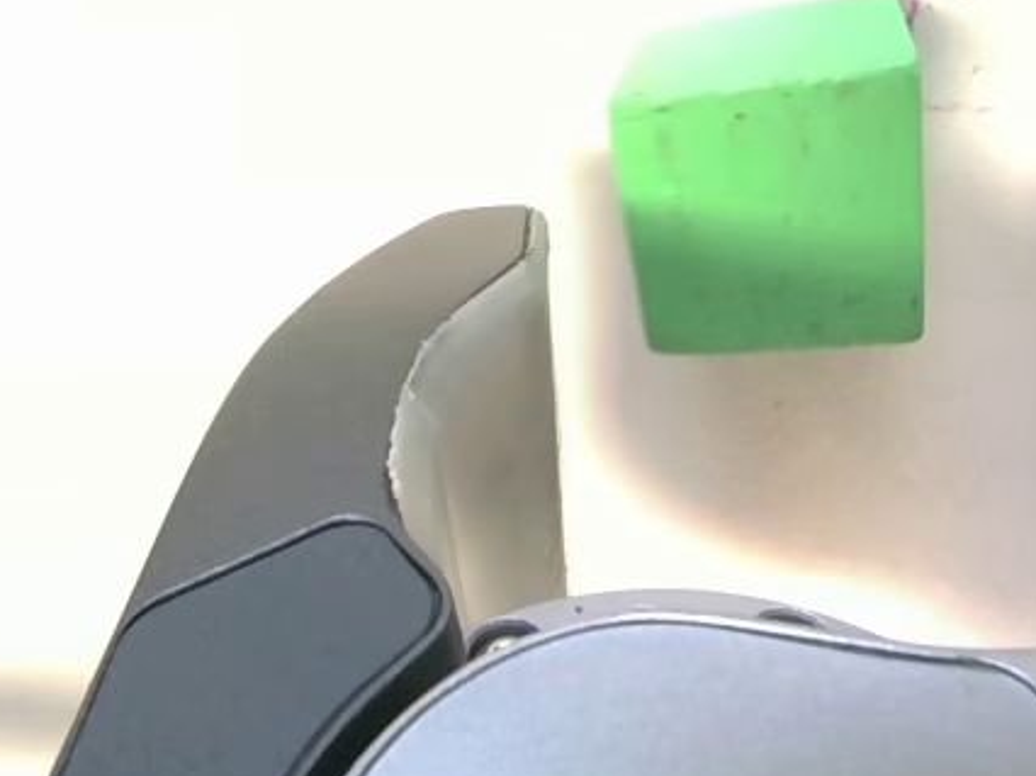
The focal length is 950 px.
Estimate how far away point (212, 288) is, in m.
0.209
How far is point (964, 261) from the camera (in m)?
0.168
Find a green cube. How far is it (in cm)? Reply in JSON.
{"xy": [764, 127], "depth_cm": 12.4}
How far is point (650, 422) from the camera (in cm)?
20.1
